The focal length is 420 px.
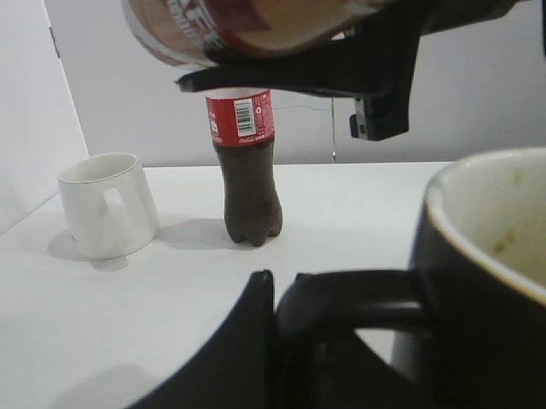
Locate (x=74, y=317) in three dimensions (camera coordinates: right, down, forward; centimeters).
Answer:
(-16.9, 11.0, 35.9)

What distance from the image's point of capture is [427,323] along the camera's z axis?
7.3 cm

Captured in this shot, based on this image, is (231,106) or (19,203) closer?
(231,106)

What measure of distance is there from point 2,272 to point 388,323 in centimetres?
47.1

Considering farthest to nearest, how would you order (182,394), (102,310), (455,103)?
(455,103)
(102,310)
(182,394)

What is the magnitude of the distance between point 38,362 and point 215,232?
0.671ft

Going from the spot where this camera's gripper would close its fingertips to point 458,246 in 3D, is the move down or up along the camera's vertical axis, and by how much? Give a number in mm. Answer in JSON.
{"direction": "up", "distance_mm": 25}

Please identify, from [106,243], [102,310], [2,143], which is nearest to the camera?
[102,310]

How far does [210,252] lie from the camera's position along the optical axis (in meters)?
0.432

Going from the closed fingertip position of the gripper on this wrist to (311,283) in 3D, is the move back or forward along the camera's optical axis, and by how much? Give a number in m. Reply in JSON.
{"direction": "back", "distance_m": 0.036}

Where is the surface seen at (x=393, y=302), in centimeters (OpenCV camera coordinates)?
(2.1, 2.0, 7.4)

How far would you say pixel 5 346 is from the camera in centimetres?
33.5

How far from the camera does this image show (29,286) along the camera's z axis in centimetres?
40.6

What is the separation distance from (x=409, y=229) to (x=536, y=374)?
390 mm

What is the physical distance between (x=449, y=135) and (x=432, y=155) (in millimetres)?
35

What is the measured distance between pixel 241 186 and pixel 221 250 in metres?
0.074

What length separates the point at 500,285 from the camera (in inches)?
2.54

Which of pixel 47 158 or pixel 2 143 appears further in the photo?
pixel 47 158

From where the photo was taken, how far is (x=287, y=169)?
0.613 meters

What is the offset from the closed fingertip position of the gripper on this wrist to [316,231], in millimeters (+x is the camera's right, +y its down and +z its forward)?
(44, 11, 331)

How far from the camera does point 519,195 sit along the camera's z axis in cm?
10.5

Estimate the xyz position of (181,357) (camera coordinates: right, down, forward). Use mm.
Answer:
(-68, 124, 309)

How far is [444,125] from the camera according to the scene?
0.600m

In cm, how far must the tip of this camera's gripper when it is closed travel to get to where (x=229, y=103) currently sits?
27.7

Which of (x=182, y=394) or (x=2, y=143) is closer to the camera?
(x=182, y=394)

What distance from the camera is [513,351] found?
65mm

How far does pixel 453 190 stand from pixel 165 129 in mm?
598
